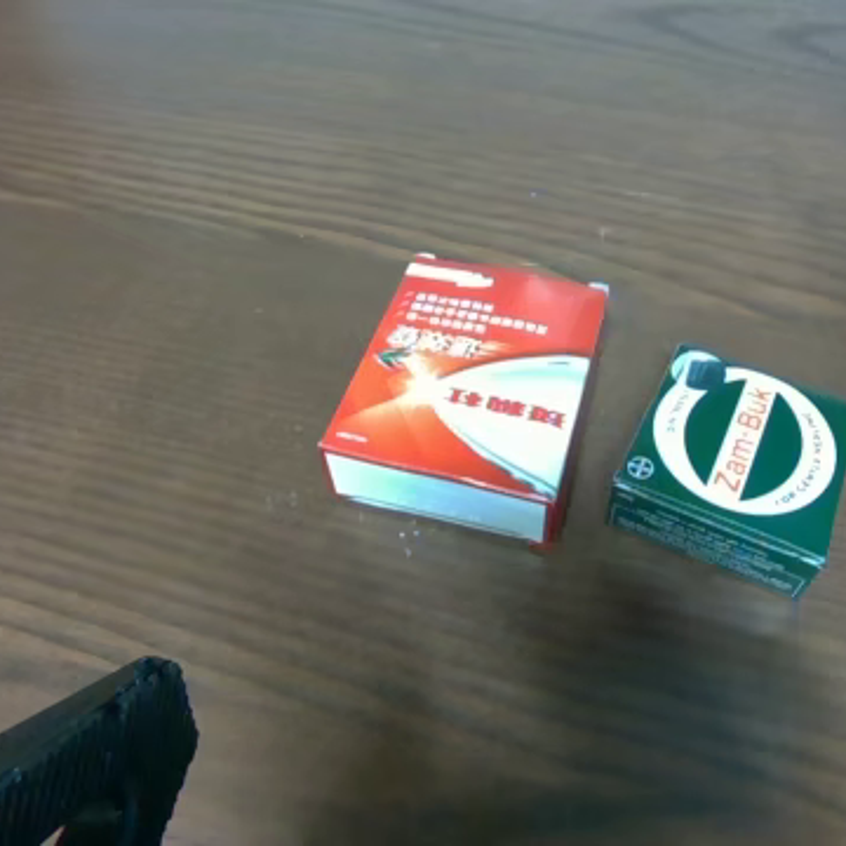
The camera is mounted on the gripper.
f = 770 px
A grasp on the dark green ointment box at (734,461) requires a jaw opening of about 2.4 inches.
